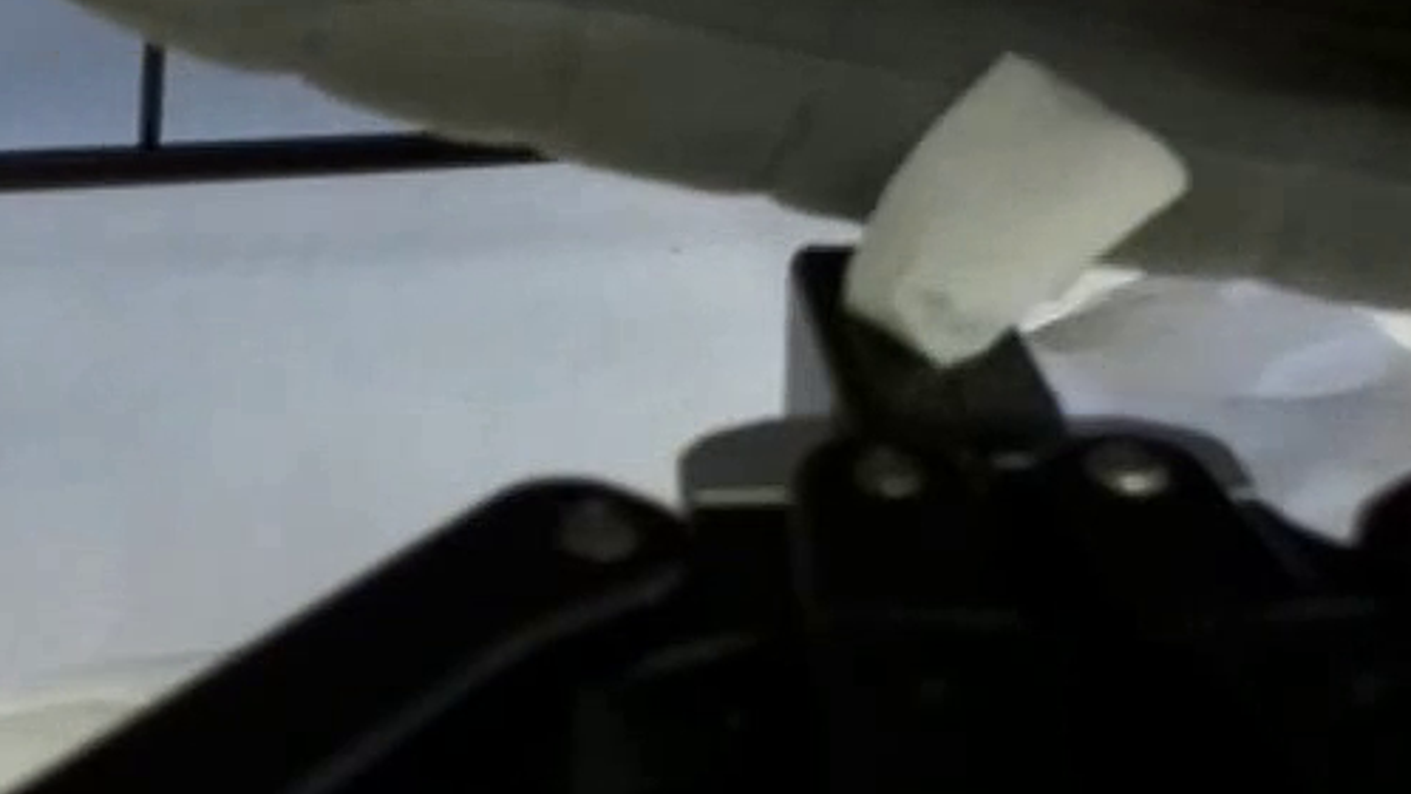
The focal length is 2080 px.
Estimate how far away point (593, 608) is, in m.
0.113
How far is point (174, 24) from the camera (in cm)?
15.0
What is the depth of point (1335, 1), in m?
0.185
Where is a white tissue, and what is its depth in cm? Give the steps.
Location: (1007, 208)
Opposite edges: (887, 330), (1107, 109)
Apparent size = sqrt((1107 - 887)^2 + (330 - 109)^2) = 312 px
Real size: about 2.4 cm
Depth = focal length * real size / apparent size = 2080 * 2.4 / 312 = 16.0 cm
